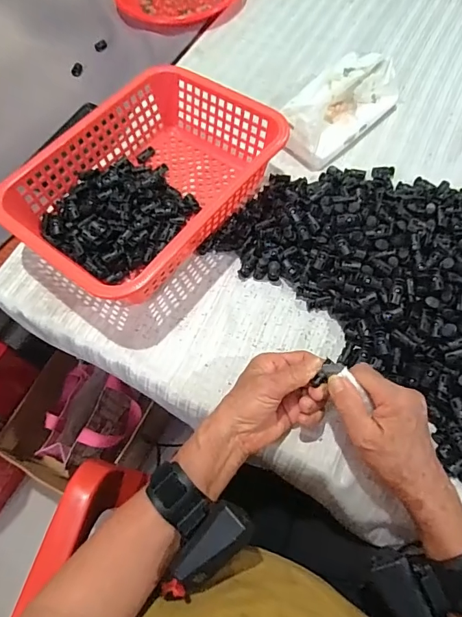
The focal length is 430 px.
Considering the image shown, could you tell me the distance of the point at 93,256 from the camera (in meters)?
0.480

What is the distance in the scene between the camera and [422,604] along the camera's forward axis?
330 mm

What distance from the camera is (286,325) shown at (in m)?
0.457

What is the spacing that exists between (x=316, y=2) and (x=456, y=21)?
22.1 centimetres

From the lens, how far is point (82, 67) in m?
0.660

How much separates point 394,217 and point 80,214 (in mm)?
356

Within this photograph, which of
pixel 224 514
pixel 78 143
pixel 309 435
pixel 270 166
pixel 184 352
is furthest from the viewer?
pixel 270 166

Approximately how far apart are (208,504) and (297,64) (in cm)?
61.9

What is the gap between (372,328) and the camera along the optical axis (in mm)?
435

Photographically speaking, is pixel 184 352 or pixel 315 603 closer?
pixel 315 603

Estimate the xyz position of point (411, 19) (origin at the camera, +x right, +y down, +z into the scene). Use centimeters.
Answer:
(28.2, -45.3, 67.6)

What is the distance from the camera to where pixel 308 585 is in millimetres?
370

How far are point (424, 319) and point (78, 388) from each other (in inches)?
24.28

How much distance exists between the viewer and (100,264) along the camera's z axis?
478 mm

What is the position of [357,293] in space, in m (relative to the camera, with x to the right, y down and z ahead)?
(0.129, -0.016, 0.439)

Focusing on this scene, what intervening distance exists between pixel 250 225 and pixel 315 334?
0.148m

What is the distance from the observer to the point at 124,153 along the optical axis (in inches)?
21.87

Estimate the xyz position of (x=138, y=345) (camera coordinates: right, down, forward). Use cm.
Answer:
(-9.9, 4.0, 45.3)

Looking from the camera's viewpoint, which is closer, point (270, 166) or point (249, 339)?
point (249, 339)

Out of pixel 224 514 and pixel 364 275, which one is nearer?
pixel 224 514

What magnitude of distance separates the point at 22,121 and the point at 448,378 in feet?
2.111

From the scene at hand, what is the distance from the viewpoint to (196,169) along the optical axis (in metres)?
0.557

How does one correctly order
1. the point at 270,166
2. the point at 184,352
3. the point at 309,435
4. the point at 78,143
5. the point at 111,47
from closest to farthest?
the point at 309,435 → the point at 184,352 → the point at 78,143 → the point at 270,166 → the point at 111,47
